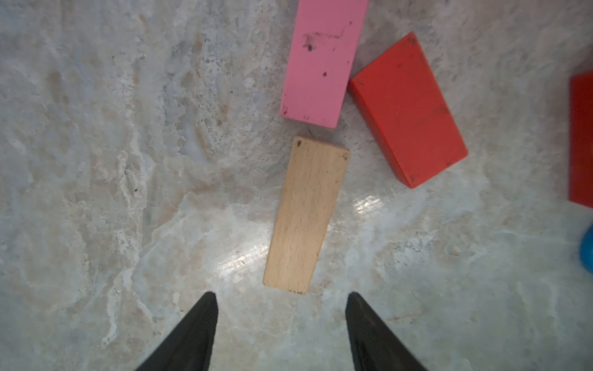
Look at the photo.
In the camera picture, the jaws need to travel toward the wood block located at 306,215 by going up.
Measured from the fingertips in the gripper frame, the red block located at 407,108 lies 0.058 metres to the right, 0.074 metres up and 0.041 metres forward.
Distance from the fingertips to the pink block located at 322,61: 0.106 metres.
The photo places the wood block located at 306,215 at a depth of 0.120 metres.
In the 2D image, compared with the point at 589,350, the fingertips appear higher.
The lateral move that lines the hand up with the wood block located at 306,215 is 0.012 metres to the right.
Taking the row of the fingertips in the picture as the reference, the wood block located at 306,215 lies above it.
